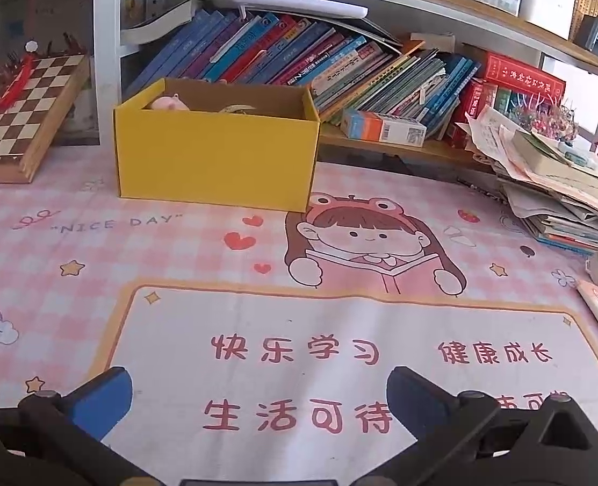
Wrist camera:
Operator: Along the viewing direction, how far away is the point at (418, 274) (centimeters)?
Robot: It's roughly 42.7cm from the lens.
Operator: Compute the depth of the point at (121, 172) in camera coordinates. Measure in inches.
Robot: 18.0in or so.
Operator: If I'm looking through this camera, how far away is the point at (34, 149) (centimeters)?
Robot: That's 48.0cm.
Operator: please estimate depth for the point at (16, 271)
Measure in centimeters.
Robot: Maybe 33.3cm.
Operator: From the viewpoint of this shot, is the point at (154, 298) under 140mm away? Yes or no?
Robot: No
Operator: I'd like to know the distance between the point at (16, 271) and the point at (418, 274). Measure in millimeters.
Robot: Looks like 426mm.
